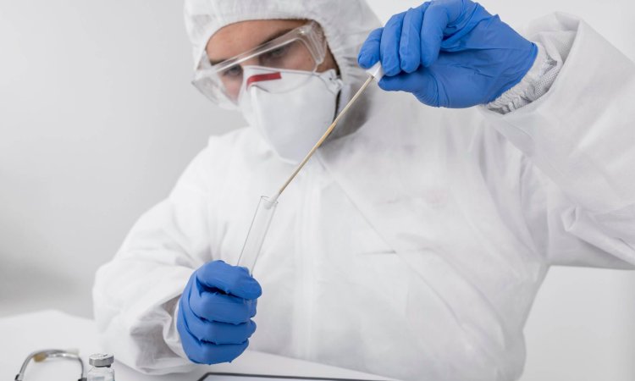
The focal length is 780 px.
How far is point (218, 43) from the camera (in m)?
0.907
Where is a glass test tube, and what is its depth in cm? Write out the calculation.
Pixel: (257, 233)
Edges: (245, 267), (269, 198)
Span in pixels = √((269 − 245)² + (267 − 198)²) = 73 px
Physical span ≈ 6.7 cm
Distance = focal length × physical span ÷ span in pixels = 780 × 6.7 ÷ 73 = 71.6 cm
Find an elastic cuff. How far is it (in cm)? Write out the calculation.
Pixel: (528, 85)
Edges: (498, 113), (554, 60)
Span in pixels = √((554 − 498)² + (113 − 60)²) = 77 px
Physical span ≈ 7.2 cm
Distance = focal length × physical span ÷ span in pixels = 780 × 7.2 ÷ 77 = 72.9 cm
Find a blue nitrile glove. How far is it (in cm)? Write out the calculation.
Pixel: (218, 312)
Edges: (204, 363), (229, 265)
Span in pixels = √((229 − 204)² + (363 − 265)²) = 101 px
Physical span ≈ 9.7 cm
Distance = focal length × physical span ÷ span in pixels = 780 × 9.7 ÷ 101 = 74.9 cm
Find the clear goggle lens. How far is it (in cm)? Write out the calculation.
Pixel: (263, 66)
Edges: (199, 90), (324, 42)
Span in pixels = √((324 − 199)² + (90 − 42)²) = 134 px
Physical span ≈ 15.2 cm
Distance = focal length × physical span ÷ span in pixels = 780 × 15.2 ÷ 134 = 88.5 cm
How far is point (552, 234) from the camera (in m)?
0.818
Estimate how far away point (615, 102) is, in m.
0.709
